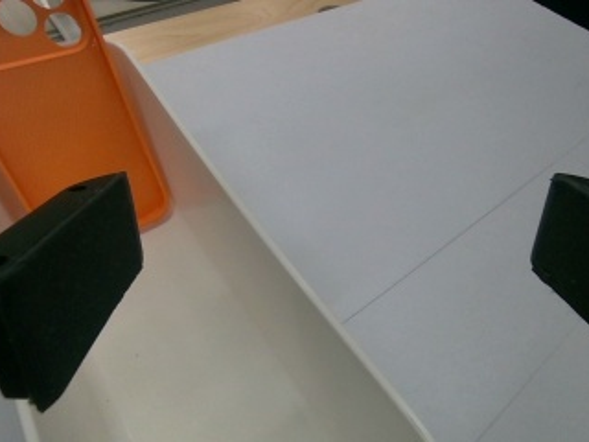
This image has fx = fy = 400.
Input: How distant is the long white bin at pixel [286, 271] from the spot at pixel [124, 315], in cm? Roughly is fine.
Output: 13
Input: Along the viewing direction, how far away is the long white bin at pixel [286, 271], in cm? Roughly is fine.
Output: 15
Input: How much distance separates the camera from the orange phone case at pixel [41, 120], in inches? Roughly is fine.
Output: 9
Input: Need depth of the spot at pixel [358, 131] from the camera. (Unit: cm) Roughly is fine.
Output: 34
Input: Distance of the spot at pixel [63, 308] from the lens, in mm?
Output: 66
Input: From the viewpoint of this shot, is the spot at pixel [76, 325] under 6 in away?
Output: yep
